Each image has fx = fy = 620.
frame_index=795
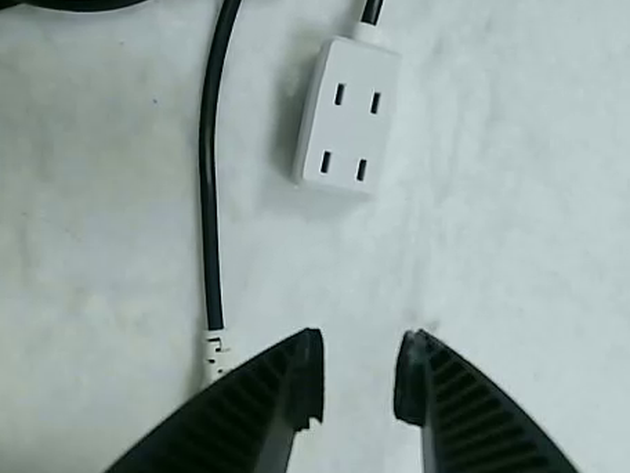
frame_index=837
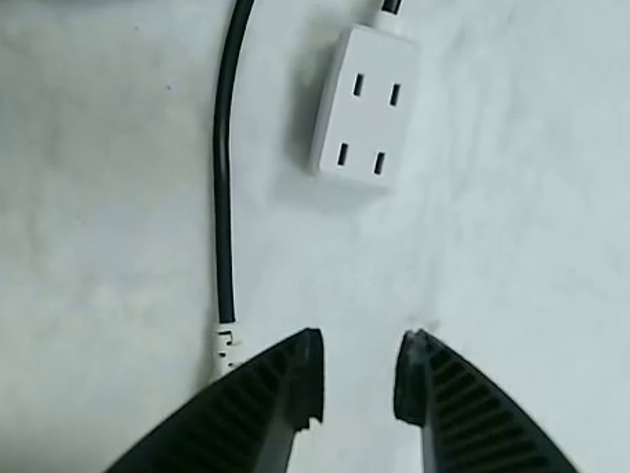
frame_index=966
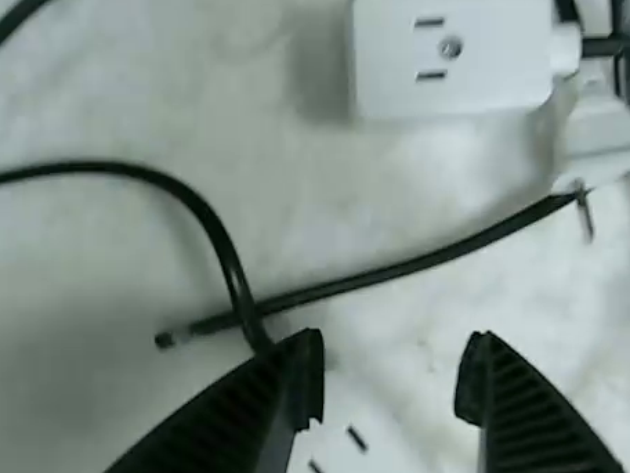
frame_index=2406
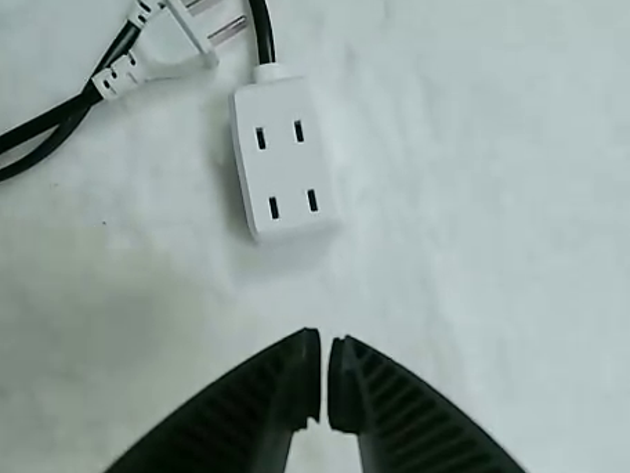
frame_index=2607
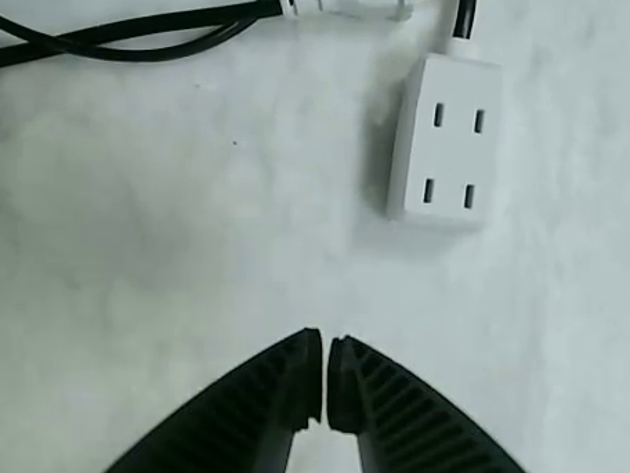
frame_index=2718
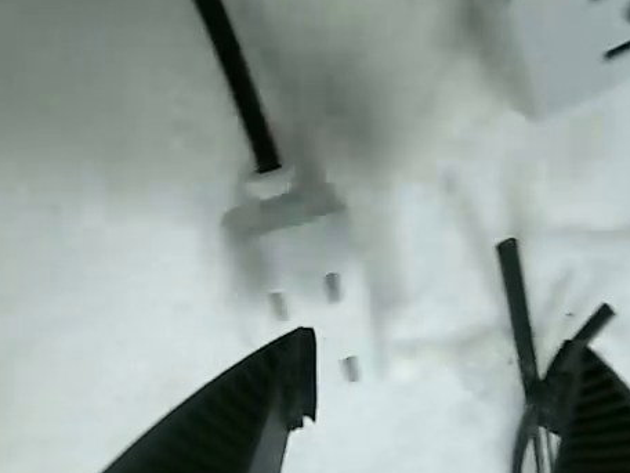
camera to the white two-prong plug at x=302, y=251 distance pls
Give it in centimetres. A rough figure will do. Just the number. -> 15
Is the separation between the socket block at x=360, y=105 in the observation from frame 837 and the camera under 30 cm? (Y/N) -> Y
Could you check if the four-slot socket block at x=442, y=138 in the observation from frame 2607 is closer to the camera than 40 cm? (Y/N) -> Y
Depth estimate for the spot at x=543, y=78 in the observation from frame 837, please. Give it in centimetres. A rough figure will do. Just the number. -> 22
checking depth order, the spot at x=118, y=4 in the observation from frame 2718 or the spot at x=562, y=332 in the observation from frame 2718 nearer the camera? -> spot at x=118, y=4 in the observation from frame 2718
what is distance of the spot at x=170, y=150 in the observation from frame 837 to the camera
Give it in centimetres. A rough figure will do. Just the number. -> 21
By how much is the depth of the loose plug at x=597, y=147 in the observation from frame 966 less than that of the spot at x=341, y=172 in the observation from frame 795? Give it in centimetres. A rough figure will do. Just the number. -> 5
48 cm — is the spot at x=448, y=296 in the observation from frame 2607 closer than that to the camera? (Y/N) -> Y
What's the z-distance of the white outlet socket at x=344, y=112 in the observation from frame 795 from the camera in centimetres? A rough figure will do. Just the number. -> 20
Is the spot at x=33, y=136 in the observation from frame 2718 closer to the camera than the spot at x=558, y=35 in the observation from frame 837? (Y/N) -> Y
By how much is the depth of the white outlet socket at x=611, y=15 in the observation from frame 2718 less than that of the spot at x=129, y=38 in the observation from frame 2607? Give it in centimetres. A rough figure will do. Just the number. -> 8
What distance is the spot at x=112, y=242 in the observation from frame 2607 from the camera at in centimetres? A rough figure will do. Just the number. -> 20
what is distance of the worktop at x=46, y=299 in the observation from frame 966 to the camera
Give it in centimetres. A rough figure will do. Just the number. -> 17
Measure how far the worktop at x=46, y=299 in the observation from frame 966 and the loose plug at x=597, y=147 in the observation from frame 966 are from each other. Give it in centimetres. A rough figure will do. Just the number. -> 15
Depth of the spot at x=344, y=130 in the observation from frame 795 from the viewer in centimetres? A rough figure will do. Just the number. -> 20
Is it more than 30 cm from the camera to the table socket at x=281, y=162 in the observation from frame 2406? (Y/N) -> N
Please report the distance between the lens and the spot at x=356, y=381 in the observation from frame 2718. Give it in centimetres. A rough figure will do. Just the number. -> 17
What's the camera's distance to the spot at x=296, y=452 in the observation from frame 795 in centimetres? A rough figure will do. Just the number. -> 23
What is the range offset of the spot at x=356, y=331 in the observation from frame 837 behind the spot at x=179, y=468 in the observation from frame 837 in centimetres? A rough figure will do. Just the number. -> 13
